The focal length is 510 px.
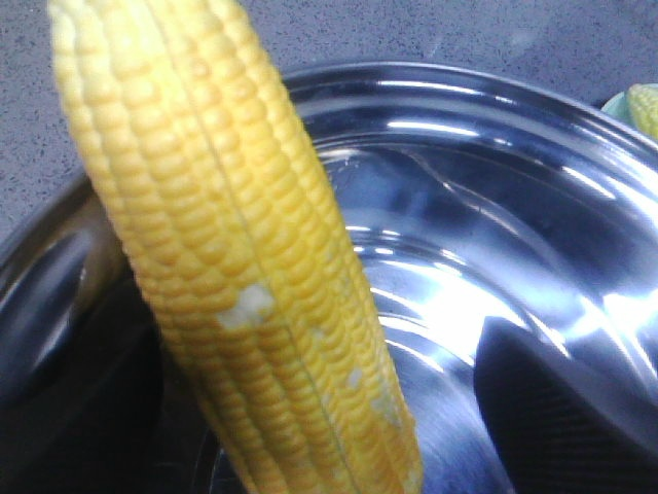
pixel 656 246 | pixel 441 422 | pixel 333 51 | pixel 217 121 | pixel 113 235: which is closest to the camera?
pixel 217 121

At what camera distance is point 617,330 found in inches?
6.83

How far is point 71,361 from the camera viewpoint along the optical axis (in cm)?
11.1

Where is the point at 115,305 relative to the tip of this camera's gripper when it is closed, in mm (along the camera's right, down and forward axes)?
(-52, -10, 9)

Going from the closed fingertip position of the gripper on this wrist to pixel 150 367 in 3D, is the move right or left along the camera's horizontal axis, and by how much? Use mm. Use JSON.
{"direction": "left", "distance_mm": 37}

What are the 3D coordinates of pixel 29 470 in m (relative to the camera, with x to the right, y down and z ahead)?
(-0.038, 0.032, 0.066)

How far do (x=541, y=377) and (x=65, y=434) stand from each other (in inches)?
3.08

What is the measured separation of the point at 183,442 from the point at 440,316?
10.2cm

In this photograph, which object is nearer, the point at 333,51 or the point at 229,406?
the point at 229,406

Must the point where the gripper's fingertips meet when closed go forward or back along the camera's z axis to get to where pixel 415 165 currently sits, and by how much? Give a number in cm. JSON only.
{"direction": "forward", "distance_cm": 5.2}

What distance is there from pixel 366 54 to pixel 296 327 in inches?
10.54

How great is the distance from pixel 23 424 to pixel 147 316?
42 millimetres

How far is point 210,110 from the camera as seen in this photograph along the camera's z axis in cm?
8.6

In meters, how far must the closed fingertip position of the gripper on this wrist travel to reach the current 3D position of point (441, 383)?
0.087

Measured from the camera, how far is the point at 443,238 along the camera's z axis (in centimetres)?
19.4

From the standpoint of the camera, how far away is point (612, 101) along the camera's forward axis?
1.080 ft

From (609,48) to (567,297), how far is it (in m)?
0.294

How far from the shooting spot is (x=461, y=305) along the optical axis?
197mm

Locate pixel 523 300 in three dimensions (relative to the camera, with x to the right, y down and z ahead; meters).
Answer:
(0.078, 0.029, 0.192)

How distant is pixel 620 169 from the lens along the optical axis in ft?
0.541

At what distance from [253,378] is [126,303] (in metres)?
0.050

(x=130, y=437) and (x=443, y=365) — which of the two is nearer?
(x=130, y=437)

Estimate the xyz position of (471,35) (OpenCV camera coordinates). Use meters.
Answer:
(0.108, -0.133, 0.359)

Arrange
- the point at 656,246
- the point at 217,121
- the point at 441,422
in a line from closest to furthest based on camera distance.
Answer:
the point at 217,121
the point at 656,246
the point at 441,422

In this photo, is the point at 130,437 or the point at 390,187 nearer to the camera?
the point at 130,437

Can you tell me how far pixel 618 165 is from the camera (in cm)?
16.5

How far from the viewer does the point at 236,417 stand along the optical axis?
10.4 centimetres
